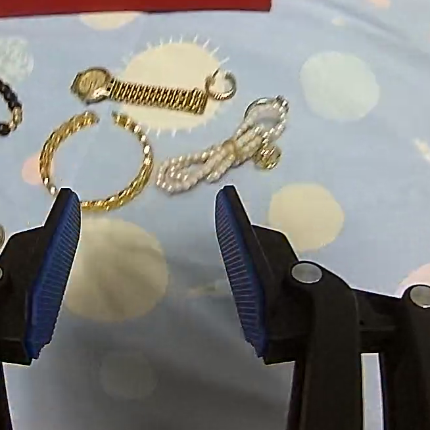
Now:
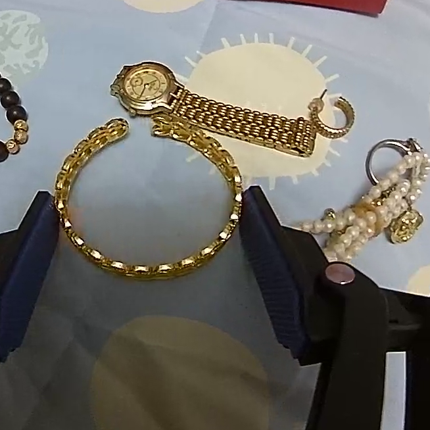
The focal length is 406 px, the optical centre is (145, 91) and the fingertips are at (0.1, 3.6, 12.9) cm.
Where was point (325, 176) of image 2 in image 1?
[211, 127]
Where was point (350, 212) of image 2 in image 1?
[218, 146]
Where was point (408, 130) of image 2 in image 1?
[279, 91]
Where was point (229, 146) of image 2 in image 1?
[146, 114]
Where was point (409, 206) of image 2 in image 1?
[264, 140]
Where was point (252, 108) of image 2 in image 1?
[163, 87]
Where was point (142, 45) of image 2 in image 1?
[94, 53]
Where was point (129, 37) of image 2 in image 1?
[85, 48]
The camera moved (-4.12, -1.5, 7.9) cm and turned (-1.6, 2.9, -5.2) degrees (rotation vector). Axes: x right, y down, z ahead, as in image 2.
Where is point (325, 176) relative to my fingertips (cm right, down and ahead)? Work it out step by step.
Same point in image 1: (211, 127)
Lens distortion: too large to triangulate
Estimated depth ≈ 12.9 cm
Right of the camera ≈ 6.2 cm
Down from the camera ≈ 3.0 cm
Offset = (right, down, depth) - fingertips = (6.2, 3.0, 12.9) - (0.1, 3.6, 12.9) = (6.1, -0.6, 0.0) cm
Between the fingers? no
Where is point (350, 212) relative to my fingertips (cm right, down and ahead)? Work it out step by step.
Same point in image 1: (218, 146)
Lens distortion: too large to triangulate
Estimated depth ≈ 11.4 cm
Right of the camera ≈ 6.5 cm
Down from the camera ≈ 3.9 cm
Offset = (right, down, depth) - fingertips = (6.5, 3.9, 11.4) - (0.1, 3.6, 12.9) = (6.4, 0.3, -1.5) cm
Between the fingers? no
